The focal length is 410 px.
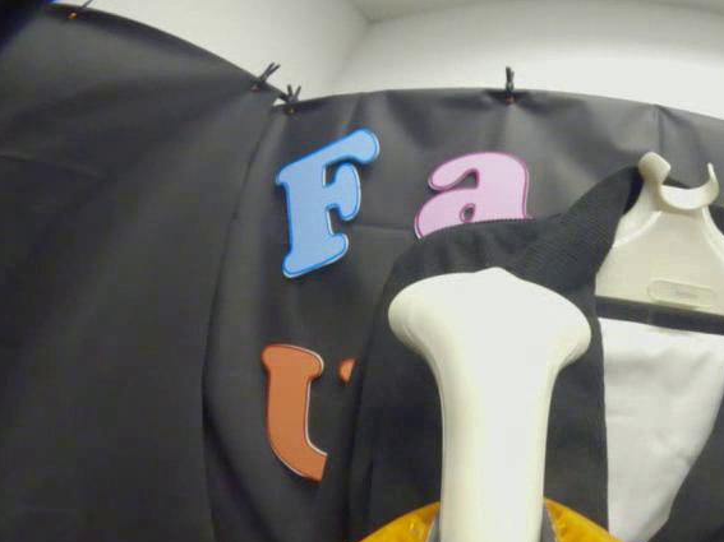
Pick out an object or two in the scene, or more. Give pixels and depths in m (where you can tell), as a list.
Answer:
- white panel (664, 425): 0.168 m
- cream garment steamer (487, 476): 0.099 m
- cream hanger form (679, 253)

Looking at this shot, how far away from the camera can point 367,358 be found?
27.8cm

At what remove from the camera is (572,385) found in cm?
19.4

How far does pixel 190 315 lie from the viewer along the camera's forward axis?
81.8cm

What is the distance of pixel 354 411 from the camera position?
0.27 meters

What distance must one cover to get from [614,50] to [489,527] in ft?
4.46

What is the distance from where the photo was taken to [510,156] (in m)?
0.78

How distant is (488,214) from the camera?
2.430 feet

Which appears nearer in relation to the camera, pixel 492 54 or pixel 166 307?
pixel 166 307

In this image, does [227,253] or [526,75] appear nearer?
[227,253]

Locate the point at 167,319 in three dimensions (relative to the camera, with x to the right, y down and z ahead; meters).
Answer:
(-0.409, 0.088, 0.773)

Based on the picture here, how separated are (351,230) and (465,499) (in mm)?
760

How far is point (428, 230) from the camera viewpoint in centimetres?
78.3

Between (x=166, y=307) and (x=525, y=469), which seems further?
(x=166, y=307)

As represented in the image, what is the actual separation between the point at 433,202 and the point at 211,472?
2.680ft

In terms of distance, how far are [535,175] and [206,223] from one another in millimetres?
693

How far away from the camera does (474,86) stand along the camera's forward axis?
94.1 centimetres

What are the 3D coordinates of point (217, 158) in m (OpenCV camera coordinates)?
(-0.354, -0.305, 0.883)
